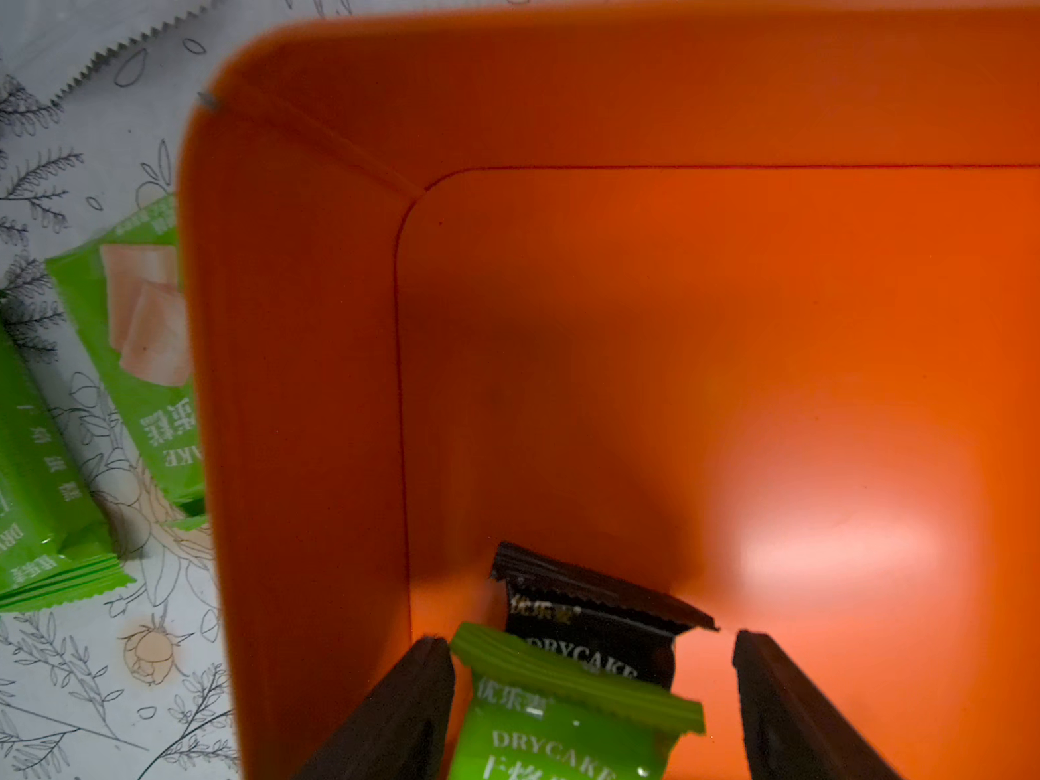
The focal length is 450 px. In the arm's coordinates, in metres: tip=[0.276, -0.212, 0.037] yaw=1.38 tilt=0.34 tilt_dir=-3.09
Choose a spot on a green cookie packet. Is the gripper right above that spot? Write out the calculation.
Green cookie packet: at (561, 745)
Spot straight below the gripper: (581, 651)
Gap right in the picture ≈ -0.003 m
Gap up in the picture ≈ -0.011 m
Picture right, in the arm's axes = (cos(yaw), sin(yaw)) = (cos(1.38), sin(1.38)) = (0.190, 0.982)
Picture up, in the arm's axes = (-sin(yaw), cos(yaw)) = (-0.982, 0.190)
Move = gap right × picture right + gap up × picture up = -0.003 × (0.190, 0.982) + (-0.011) × (-0.982, 0.190) = (0.010, -0.005) m
New position = tip + move = (0.276, -0.212) + (0.010, -0.005) = (0.286, -0.217) m
Length of the move = √(0.010² + (-0.005)²) = 0.011 m
Lined up (within 0.02 m)? 0.011 < 0.02, so yes
